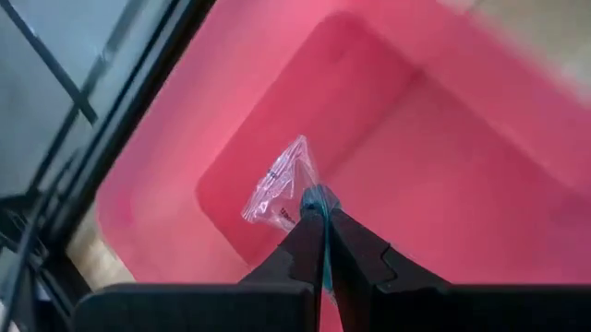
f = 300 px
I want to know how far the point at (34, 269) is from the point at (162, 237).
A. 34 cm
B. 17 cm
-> B
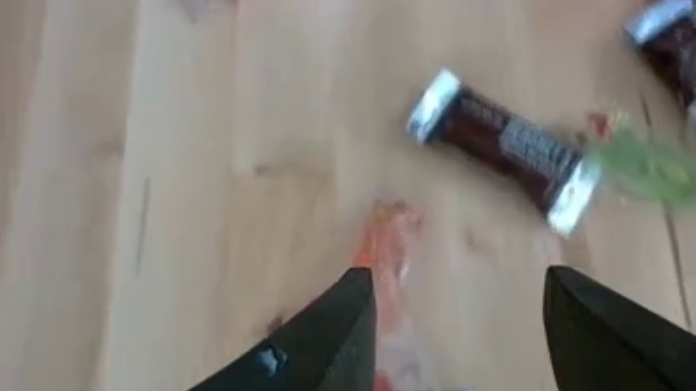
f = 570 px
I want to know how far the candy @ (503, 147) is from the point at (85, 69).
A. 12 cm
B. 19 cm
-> B
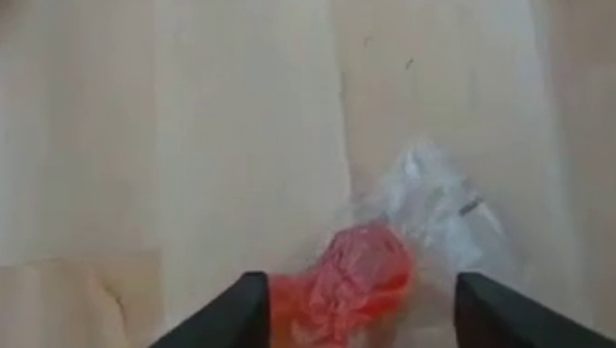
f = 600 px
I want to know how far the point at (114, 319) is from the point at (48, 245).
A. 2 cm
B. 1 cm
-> A
